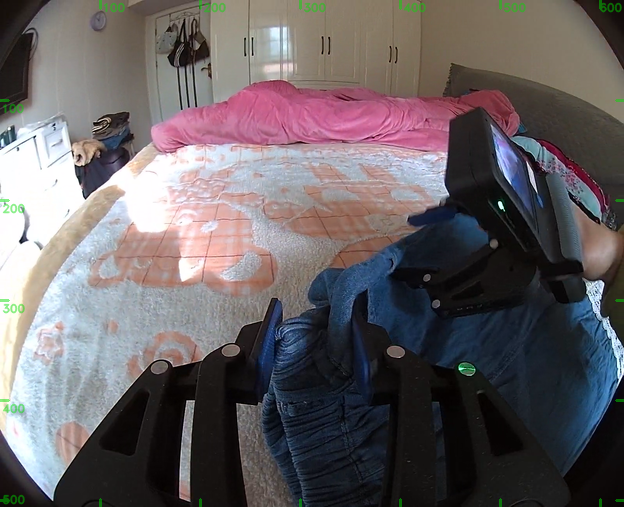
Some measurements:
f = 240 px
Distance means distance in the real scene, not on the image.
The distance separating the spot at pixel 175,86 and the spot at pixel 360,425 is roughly 3486mm.
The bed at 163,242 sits 274mm from the camera.
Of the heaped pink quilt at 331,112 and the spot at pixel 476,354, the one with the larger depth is the heaped pink quilt at 331,112.
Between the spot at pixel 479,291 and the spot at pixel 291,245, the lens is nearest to the spot at pixel 479,291.
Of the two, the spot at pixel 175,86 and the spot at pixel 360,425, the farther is the spot at pixel 175,86.
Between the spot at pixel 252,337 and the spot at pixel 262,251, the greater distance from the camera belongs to the spot at pixel 262,251.
